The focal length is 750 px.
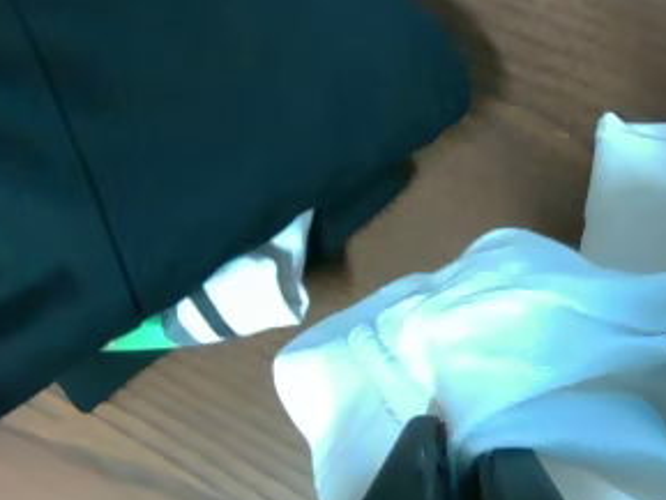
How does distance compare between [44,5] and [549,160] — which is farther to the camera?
[549,160]

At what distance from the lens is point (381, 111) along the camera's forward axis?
25.6cm

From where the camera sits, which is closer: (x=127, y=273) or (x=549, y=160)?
(x=127, y=273)

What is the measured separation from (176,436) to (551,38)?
0.769 feet

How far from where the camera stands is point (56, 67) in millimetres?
246

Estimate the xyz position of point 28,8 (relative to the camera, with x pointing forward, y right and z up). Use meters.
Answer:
(0.255, -0.097, 0.079)

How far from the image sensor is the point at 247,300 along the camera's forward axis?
267 mm

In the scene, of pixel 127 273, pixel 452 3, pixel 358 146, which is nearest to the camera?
pixel 127 273

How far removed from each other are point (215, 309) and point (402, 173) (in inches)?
4.07

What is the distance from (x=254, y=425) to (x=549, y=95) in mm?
186

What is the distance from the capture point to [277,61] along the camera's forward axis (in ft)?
0.832

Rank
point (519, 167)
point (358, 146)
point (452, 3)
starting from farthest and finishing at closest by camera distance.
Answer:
point (452, 3) > point (519, 167) > point (358, 146)

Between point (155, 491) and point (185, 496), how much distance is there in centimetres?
1.2

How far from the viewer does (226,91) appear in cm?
24.8

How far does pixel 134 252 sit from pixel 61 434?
0.136 meters

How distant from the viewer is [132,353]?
31.9 centimetres

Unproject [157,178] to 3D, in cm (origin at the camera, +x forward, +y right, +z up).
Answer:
(23.5, -5.1, 2.2)

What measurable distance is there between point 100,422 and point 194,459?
0.044m

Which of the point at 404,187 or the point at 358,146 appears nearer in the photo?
the point at 358,146

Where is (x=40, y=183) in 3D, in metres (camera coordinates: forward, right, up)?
(0.232, -0.083, 0.020)

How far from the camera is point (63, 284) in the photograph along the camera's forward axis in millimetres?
230

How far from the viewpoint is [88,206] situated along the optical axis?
9.03 inches

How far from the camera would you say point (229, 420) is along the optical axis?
1.035 ft
